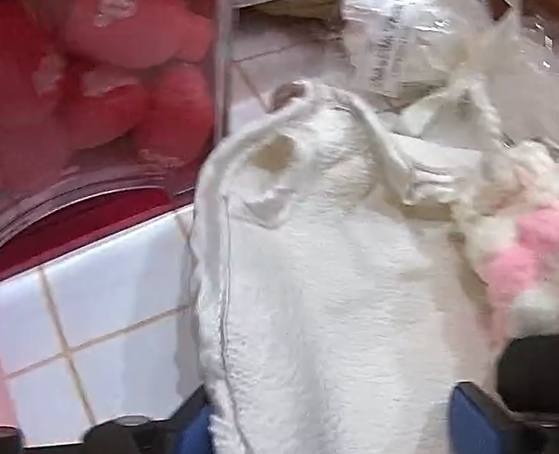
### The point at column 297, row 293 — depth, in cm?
16.4 cm

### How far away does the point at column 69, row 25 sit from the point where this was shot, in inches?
5.5 in

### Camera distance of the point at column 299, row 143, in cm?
17.7 cm

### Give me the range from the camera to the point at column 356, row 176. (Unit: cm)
18.4 cm

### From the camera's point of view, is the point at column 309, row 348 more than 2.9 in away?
yes

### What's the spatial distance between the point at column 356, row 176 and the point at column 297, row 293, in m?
0.043 m

